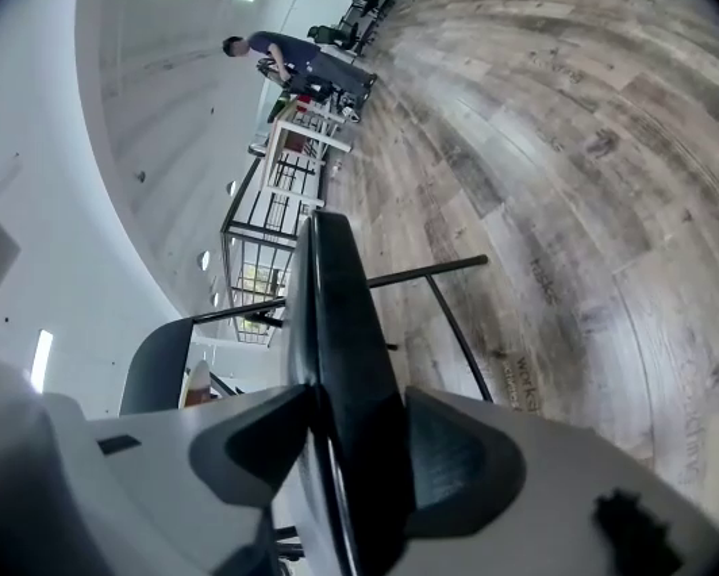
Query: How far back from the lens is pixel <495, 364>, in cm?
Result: The camera is 40 cm from pixel <495, 364>.
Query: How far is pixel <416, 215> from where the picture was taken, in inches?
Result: Roughly 29 in.
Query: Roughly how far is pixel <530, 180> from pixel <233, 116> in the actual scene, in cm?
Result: Roughly 748 cm in a straight line.
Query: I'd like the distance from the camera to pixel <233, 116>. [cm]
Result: It's roughly 432 cm from the lens.
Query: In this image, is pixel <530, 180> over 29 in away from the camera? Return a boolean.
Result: false
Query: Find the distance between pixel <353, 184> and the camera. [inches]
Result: It's about 57 in away.
